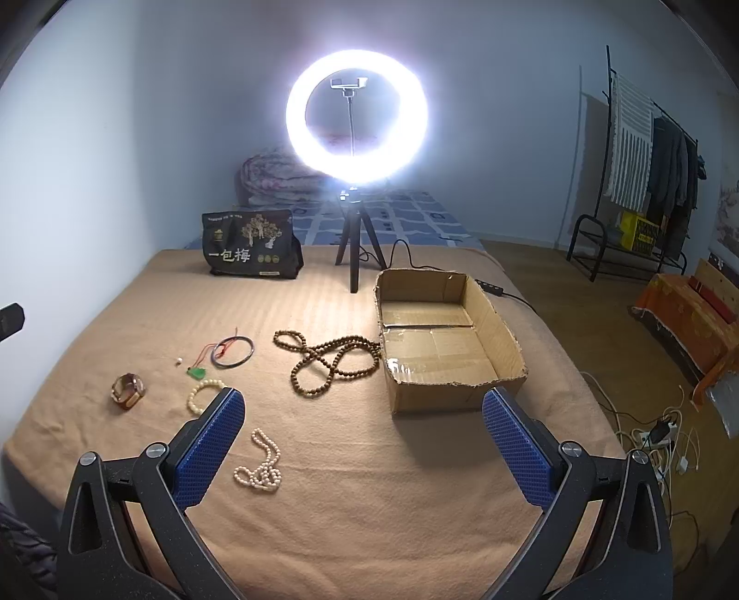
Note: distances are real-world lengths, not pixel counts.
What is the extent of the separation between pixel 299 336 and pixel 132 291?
0.496m

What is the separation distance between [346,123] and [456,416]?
20.07 inches

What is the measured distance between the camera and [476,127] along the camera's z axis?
144.0 cm

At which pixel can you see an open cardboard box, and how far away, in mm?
(443, 343), 417 mm

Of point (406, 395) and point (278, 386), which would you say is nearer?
point (406, 395)

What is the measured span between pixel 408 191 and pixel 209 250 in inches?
52.36

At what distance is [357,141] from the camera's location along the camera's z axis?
46.2 centimetres

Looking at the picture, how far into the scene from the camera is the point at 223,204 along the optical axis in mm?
1086

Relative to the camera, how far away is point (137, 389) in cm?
29.6

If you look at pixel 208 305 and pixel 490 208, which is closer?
pixel 208 305

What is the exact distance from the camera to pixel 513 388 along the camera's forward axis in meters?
0.288

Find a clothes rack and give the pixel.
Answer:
[609, 138]

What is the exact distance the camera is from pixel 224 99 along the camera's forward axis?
2.907ft

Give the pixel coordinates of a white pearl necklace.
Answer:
(262, 465)

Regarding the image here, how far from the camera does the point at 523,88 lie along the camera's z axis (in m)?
1.226

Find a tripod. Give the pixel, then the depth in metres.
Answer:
(354, 138), 0.460 metres

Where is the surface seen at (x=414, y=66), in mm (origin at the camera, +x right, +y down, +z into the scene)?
(310, -1447, 1234)

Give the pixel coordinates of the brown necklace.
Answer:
(330, 357)

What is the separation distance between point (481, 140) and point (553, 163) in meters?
0.603

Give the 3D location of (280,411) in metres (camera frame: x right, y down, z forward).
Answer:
(-0.099, 0.125, 0.314)

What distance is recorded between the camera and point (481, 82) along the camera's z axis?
125.4 cm
